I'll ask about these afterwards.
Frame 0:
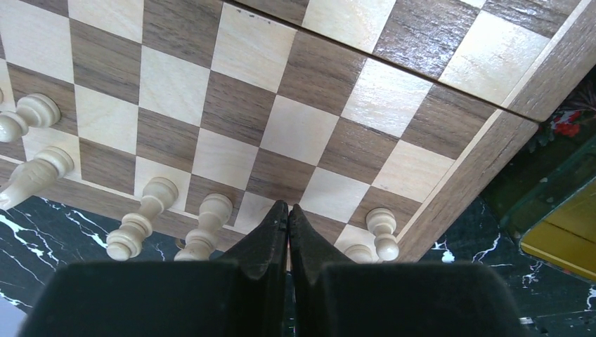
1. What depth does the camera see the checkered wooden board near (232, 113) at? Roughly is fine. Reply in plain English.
Measured from the camera, the checkered wooden board near (232, 113) is 0.14 meters away.
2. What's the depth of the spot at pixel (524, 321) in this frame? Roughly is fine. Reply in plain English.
The camera's distance to the spot at pixel (524, 321) comes out to 0.26 meters.
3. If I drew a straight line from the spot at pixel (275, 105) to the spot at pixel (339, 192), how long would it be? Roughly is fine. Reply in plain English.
The spot at pixel (275, 105) and the spot at pixel (339, 192) are 0.06 meters apart.
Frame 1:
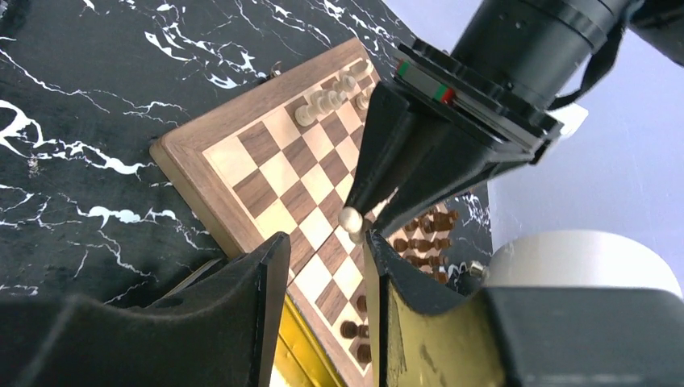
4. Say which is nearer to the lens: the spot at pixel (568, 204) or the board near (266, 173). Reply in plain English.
Of the board near (266, 173) and the spot at pixel (568, 204), the one nearer the lens is the board near (266, 173).
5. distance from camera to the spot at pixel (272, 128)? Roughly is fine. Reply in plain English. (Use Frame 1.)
The depth of the spot at pixel (272, 128) is 0.30 meters.
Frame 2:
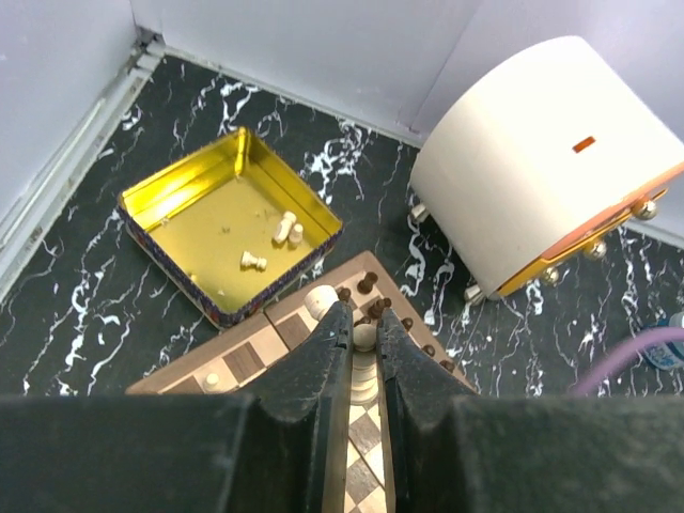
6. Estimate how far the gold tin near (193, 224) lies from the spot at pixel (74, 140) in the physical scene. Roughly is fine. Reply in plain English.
Between the spot at pixel (74, 140) and the gold tin near (193, 224), the distance is 0.18 meters.
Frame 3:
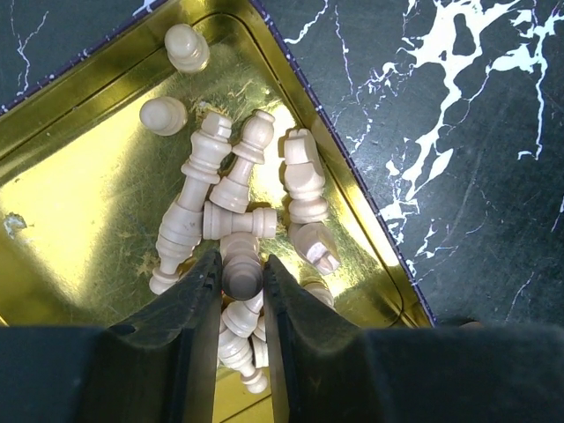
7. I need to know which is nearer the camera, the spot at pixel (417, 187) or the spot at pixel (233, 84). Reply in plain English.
Of the spot at pixel (417, 187) and the spot at pixel (233, 84), the one in front from the camera's view is the spot at pixel (233, 84).
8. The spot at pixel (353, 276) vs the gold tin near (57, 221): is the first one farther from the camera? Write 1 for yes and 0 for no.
1
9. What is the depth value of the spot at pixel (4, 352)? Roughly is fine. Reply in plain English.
In camera coordinates, the spot at pixel (4, 352) has a depth of 0.03 meters.
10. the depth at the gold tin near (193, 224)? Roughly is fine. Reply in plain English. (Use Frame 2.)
The camera's distance to the gold tin near (193, 224) comes out to 0.53 meters.
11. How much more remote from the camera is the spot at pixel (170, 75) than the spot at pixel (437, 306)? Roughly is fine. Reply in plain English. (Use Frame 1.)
Measured from the camera, the spot at pixel (170, 75) sits behind the spot at pixel (437, 306) by 0.20 meters.
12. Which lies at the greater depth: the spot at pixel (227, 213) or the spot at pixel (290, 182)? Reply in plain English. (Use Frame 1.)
From the camera's viewpoint, the farther of the spot at pixel (227, 213) and the spot at pixel (290, 182) is the spot at pixel (290, 182).
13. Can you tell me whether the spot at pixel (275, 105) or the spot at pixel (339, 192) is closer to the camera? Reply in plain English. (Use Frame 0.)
In the depth comparison of the spot at pixel (275, 105) and the spot at pixel (339, 192), the closer one is the spot at pixel (275, 105).
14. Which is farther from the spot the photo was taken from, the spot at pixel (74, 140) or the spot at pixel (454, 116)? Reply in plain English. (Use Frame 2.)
Measured from the camera, the farther of the spot at pixel (74, 140) and the spot at pixel (454, 116) is the spot at pixel (74, 140).
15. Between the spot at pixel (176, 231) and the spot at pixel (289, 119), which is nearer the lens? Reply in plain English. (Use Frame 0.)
Measured from the camera, the closer of the spot at pixel (289, 119) and the spot at pixel (176, 231) is the spot at pixel (289, 119).
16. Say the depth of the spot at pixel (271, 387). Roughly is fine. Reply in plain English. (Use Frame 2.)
In camera coordinates, the spot at pixel (271, 387) has a depth of 0.08 meters.
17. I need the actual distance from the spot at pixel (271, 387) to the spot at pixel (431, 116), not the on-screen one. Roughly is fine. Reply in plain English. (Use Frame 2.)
The Euclidean distance from the spot at pixel (271, 387) to the spot at pixel (431, 116) measures 0.62 meters.
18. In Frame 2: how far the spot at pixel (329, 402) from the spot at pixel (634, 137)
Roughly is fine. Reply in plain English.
Going straight from the spot at pixel (329, 402) to the spot at pixel (634, 137) covers 0.42 meters.
